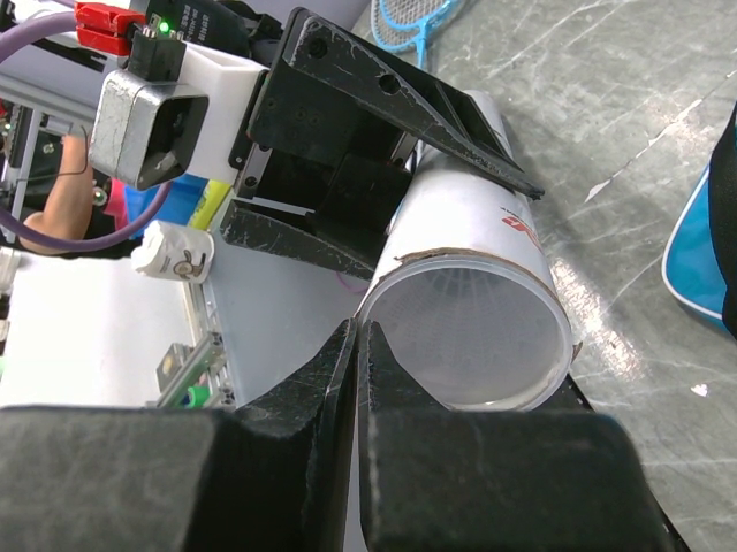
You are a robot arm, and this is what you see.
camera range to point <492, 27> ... 20 inches
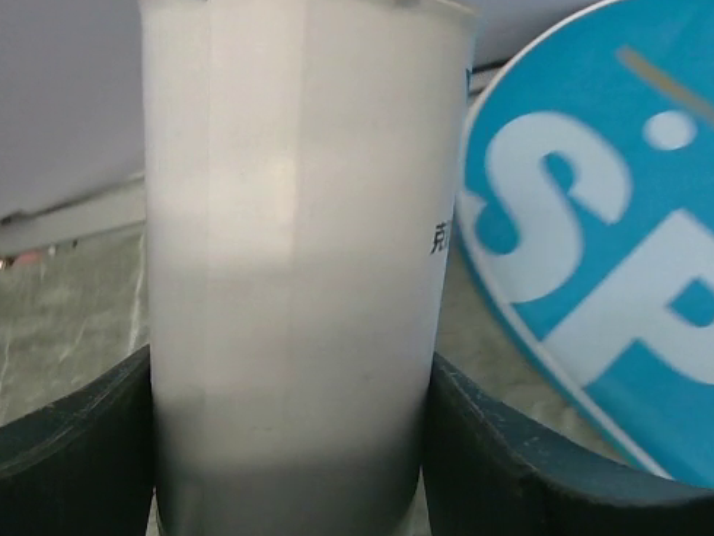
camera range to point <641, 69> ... 12 inches
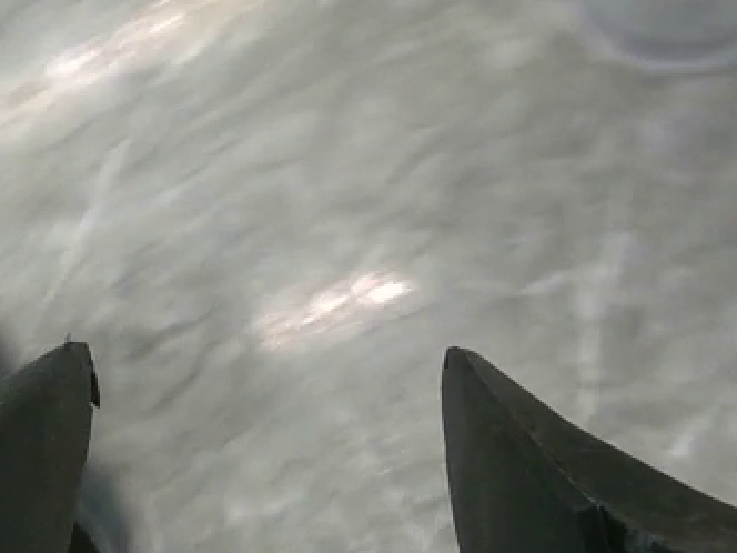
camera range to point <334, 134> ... 10 inches
